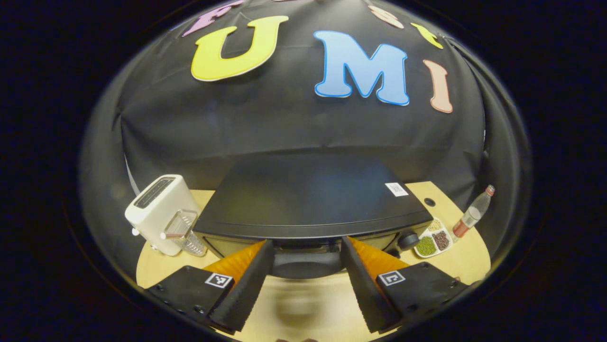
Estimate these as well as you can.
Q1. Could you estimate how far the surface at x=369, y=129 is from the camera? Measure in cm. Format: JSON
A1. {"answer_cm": 44.2}

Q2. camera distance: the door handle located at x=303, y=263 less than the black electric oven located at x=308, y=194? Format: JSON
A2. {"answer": true}

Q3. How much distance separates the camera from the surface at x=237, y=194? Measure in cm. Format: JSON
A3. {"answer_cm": 21.7}

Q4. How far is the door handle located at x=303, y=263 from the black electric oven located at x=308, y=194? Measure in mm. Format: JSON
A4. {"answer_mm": 110}

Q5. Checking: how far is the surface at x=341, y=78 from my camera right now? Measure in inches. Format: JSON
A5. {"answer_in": 14.0}

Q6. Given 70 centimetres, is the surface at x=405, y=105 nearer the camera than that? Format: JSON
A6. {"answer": true}

